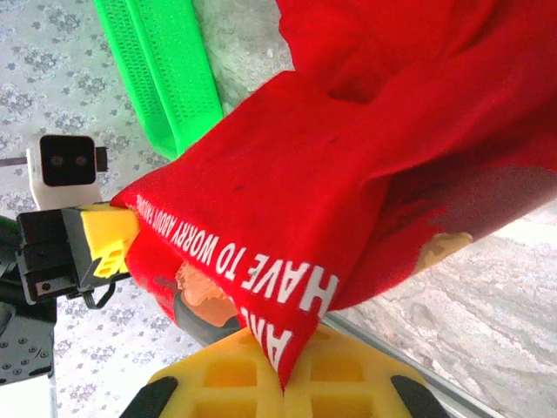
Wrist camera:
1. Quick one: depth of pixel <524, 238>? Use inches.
It's 8.6 inches away.
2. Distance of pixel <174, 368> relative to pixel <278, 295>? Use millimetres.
Roughly 25 millimetres in a straight line.
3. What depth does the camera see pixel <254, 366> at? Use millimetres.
70 millimetres.
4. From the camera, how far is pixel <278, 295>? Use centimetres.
Pixel <278, 295> sits about 6.8 centimetres away.
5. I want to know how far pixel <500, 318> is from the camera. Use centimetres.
I'd say 25.8 centimetres.
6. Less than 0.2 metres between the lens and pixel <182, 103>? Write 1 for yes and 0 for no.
0
